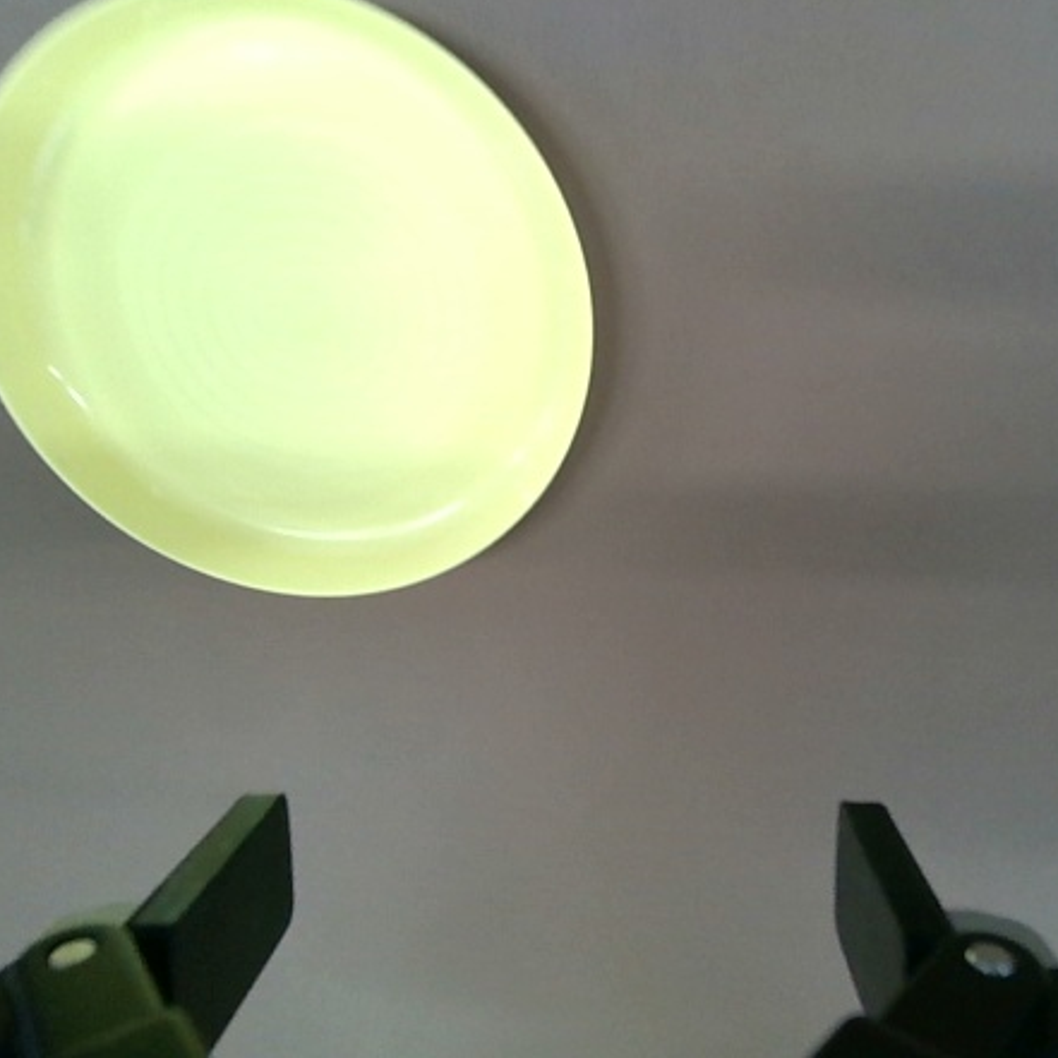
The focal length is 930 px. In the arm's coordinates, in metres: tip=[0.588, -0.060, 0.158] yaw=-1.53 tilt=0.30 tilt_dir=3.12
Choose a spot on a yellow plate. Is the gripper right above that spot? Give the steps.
Yellow plate: pixel (274, 267)
Spot straight below the gripper: (605, 472)
Gap right in the image ≈ -0.098 m
Gap up in the image ≈ 0.070 m
Image right, in the arm's axes = (cos(yaw), sin(yaw)) = (cos(-1.53), sin(-1.53)) = (0.041, -0.999)
Image up, in the arm's axes = (-sin(yaw), cos(yaw)) = (0.999, 0.041)
Move = gap right × image right + gap up × image up = -0.098 × (0.041, -0.999) + 0.070 × (0.999, 0.041) = (0.066, 0.101) m
New position = tip + move = (0.588, -0.060) + (0.066, 0.101) = (0.654, 0.041) m
Length of the move = √(0.066² + 0.101²) = 0.121 m
Lined up (within 0.02 m)? 0.121 ≥ 0.02, so no
